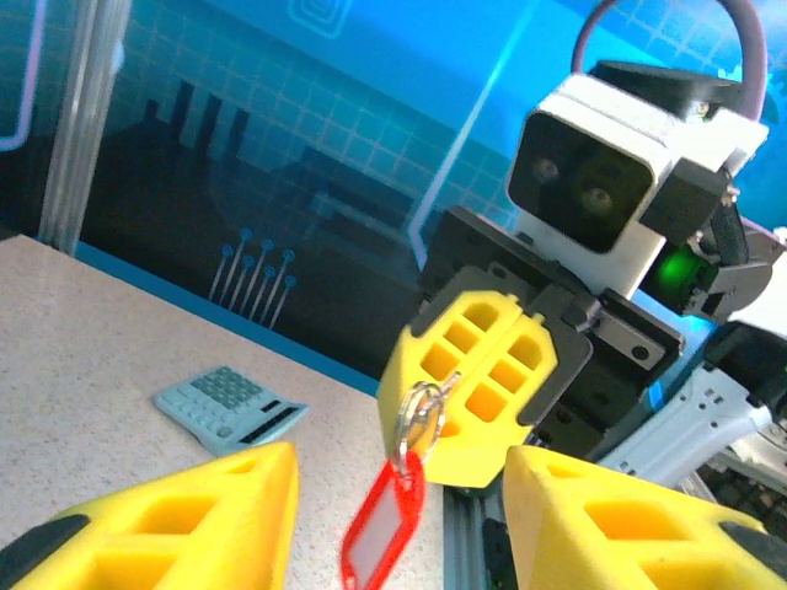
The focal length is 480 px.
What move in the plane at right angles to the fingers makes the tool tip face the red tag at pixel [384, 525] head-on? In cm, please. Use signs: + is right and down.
(-0.4, 2.8)

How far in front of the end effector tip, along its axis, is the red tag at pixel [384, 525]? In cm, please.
0.9

